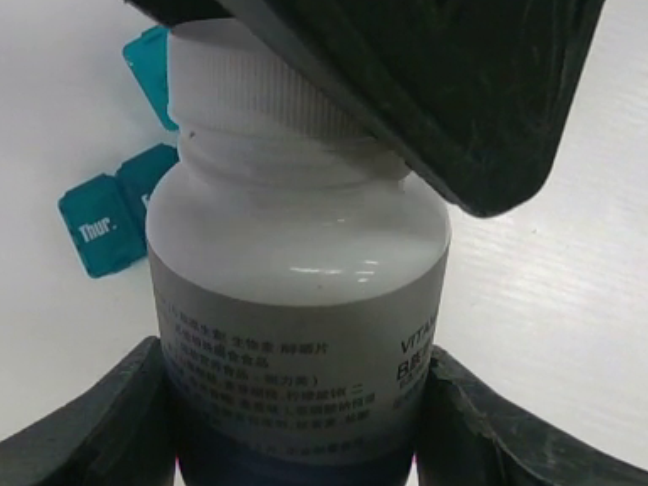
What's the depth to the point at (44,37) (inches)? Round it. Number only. 12
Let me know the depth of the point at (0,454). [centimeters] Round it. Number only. 8
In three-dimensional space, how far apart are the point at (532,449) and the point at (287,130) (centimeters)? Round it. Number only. 5
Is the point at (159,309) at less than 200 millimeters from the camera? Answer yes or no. Yes
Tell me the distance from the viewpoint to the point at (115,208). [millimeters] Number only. 279
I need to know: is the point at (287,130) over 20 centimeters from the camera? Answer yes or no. No
